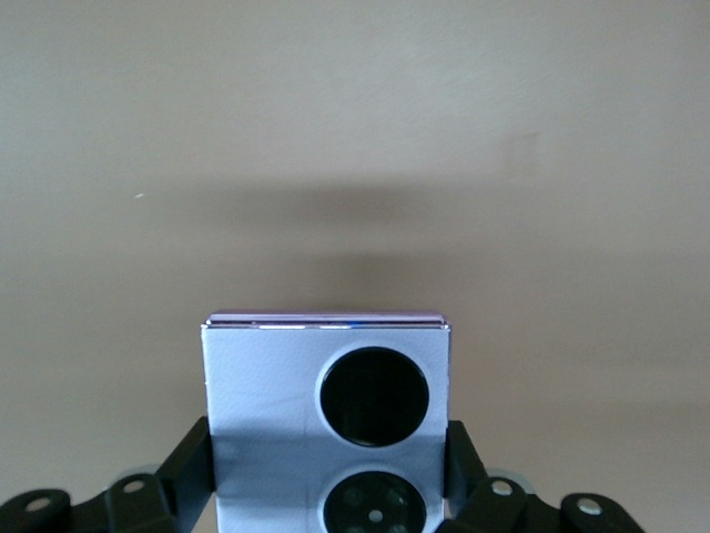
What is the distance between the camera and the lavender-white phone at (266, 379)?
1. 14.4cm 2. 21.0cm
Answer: 1.
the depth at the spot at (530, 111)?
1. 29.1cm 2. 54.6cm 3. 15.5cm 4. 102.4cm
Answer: 1.
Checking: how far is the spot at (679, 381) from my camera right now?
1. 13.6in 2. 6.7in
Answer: 1.
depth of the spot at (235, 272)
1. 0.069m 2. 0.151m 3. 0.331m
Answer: 3.
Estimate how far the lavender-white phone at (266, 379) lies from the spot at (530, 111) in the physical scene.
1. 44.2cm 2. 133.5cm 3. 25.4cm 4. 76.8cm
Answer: 3.
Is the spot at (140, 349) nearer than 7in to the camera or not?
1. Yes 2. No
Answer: 2.
